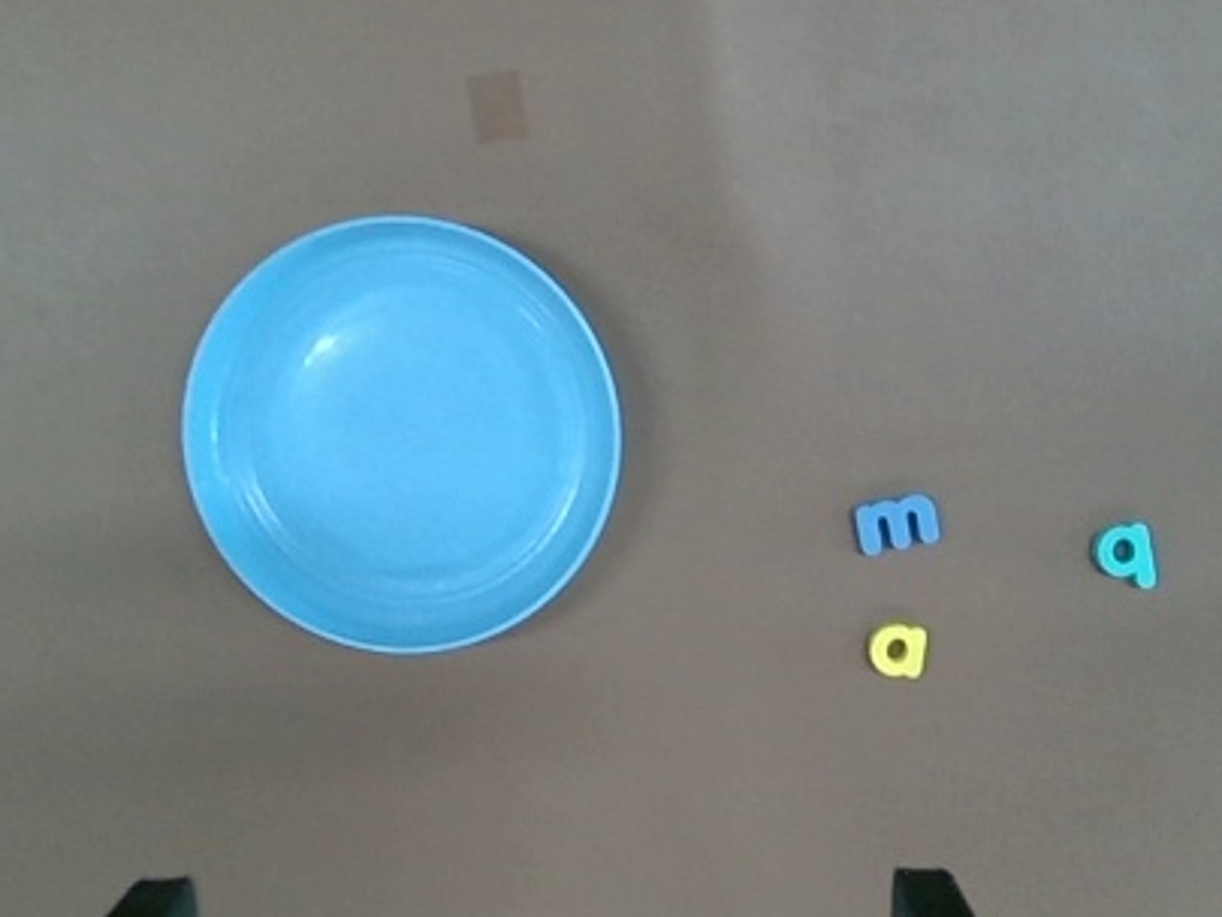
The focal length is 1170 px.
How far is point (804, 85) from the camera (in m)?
0.525
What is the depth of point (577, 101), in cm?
52.8
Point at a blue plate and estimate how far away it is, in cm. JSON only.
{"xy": [405, 417], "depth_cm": 54.4}
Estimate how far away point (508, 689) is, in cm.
56.5
